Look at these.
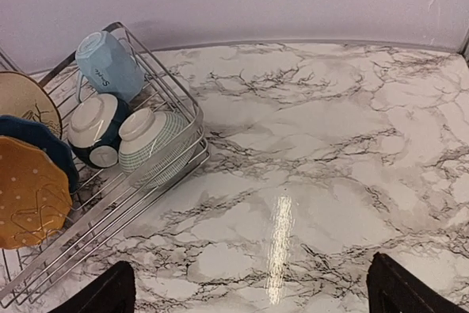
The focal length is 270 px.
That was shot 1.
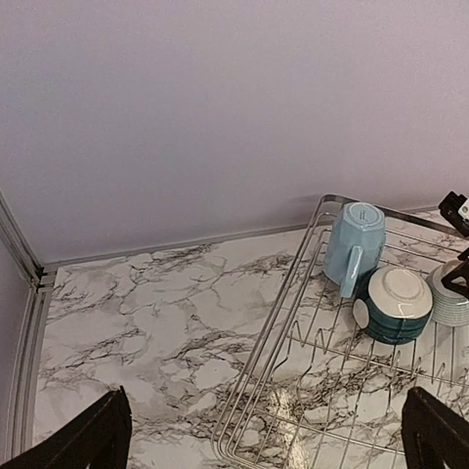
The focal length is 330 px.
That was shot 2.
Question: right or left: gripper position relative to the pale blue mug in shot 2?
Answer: left

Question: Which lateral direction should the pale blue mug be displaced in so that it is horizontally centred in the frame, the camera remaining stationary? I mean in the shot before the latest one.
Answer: right

